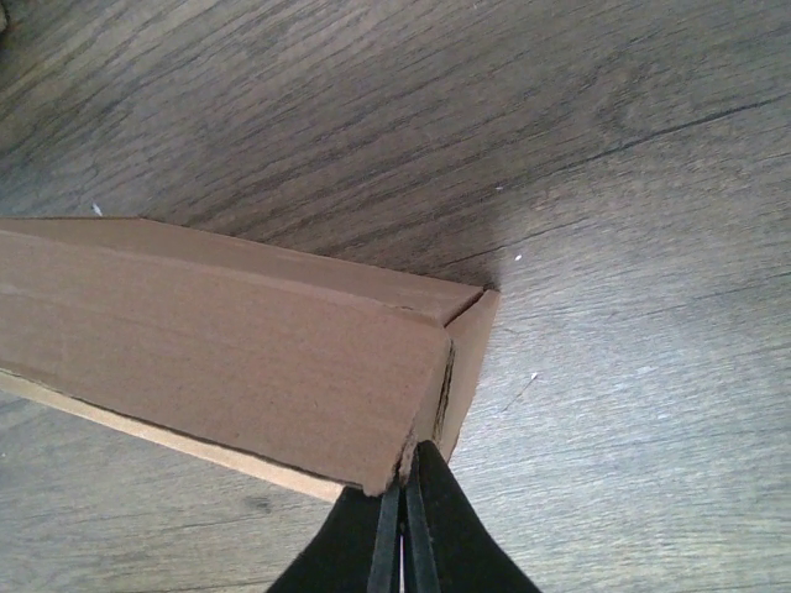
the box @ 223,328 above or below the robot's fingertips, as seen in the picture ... above
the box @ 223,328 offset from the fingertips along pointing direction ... 0.018 m
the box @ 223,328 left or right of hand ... left
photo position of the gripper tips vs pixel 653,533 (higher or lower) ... higher
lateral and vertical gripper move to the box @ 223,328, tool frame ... left 0.038 m, up 0.022 m
